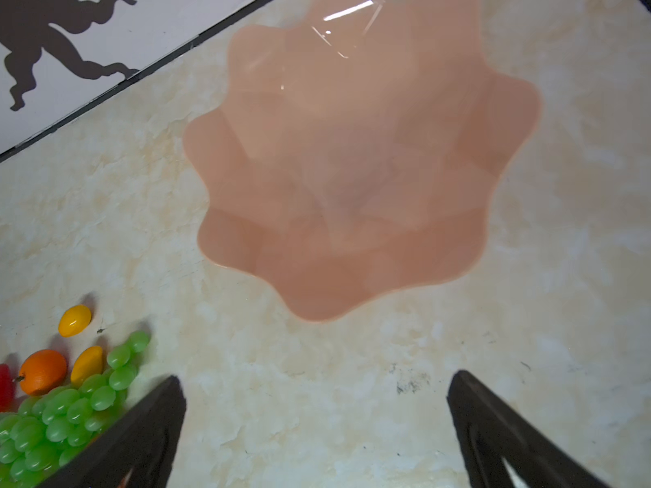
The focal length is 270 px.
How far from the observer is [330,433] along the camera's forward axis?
225mm

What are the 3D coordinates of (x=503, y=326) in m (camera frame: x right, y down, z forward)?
(0.132, 0.057, 0.209)

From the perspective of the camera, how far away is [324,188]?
26.7cm

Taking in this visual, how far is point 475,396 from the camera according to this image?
0.090 metres

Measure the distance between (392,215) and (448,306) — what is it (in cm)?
8.4

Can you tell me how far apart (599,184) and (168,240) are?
15.67 inches

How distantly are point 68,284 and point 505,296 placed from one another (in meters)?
0.473

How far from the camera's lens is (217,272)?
281 millimetres

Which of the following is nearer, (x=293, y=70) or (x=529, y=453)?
(x=529, y=453)

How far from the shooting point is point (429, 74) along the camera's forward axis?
0.262 m

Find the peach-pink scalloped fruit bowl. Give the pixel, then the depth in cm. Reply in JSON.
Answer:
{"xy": [359, 169], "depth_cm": 26.2}

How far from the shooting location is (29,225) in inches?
14.79

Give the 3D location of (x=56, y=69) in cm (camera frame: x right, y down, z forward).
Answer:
(-37.4, -22.6, 36.2)

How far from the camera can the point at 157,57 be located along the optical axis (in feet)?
1.251

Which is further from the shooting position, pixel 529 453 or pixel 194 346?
pixel 194 346

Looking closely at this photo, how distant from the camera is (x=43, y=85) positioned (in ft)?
1.226

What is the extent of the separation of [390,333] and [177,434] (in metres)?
0.171

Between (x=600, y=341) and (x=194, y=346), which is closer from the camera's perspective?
(x=600, y=341)
